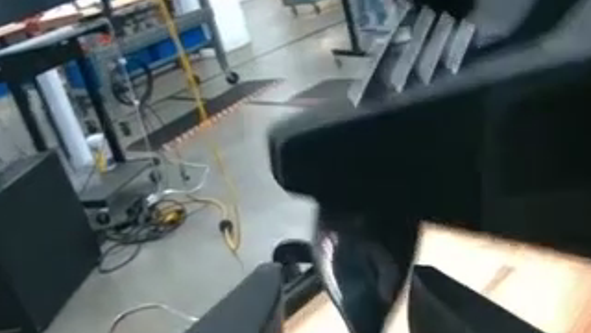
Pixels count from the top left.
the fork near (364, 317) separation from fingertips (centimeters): 0.6
